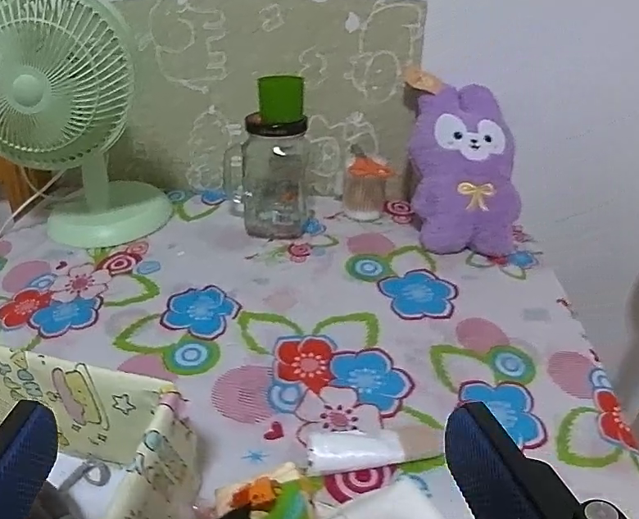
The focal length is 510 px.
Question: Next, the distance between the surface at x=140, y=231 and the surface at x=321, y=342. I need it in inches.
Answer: 11.4 inches

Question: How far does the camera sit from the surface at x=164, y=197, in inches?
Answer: 25.4 inches

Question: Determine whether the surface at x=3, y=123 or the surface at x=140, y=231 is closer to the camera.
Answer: the surface at x=3, y=123

